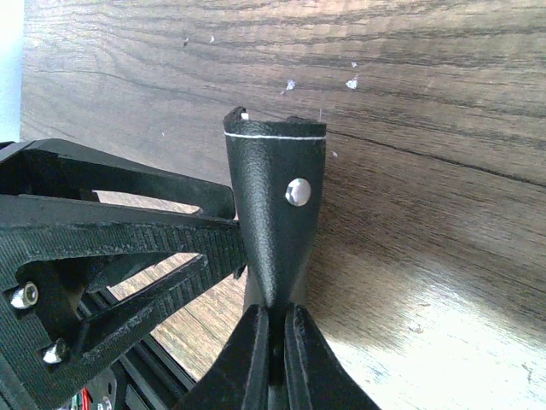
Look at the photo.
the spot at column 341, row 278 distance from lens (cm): 14.9
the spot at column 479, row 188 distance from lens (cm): 11.3
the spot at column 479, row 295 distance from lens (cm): 11.5
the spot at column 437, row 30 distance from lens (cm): 11.9
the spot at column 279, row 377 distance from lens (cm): 8.2
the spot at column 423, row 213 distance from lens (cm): 12.5
